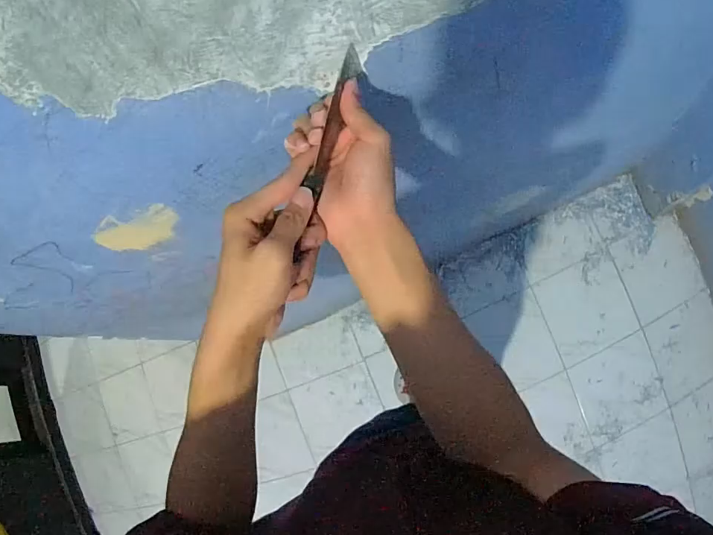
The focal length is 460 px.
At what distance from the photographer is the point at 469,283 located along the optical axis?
1471 millimetres

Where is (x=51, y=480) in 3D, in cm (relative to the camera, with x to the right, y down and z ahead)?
(-145.9, 106.4, 168.4)

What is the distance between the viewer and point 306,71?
1.144 feet

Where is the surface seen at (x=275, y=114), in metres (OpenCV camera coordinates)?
(-0.072, -0.137, 0.390)

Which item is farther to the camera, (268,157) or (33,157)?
(268,157)

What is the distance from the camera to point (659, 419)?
1242 mm

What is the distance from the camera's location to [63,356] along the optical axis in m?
1.838

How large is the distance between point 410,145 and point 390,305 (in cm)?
29.1

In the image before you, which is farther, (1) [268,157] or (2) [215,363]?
(1) [268,157]

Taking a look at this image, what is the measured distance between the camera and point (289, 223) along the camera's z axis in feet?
1.055

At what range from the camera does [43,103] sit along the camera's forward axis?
246mm

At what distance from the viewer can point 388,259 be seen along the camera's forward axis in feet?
1.157

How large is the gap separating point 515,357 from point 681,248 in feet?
2.312

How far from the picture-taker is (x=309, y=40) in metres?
0.316

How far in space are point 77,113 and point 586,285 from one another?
147.6 cm

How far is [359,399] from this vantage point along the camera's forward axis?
5.018ft

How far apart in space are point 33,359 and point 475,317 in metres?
2.065

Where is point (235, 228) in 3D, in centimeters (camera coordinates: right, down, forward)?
(-8.4, -2.7, 31.2)

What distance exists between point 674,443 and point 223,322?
1616mm

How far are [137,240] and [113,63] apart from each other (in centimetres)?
29.4
